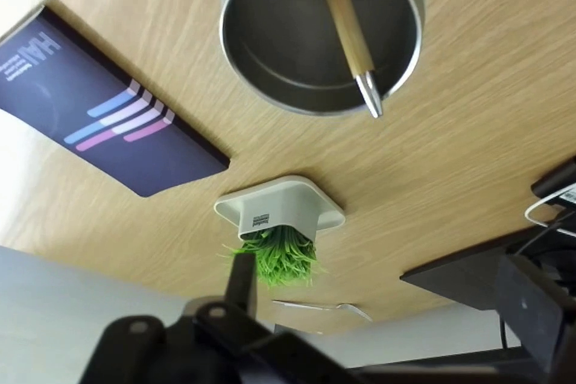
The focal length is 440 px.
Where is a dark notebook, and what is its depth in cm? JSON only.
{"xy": [46, 76], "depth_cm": 37.8}
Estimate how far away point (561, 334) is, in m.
0.12
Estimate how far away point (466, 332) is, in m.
0.82
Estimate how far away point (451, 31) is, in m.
0.32
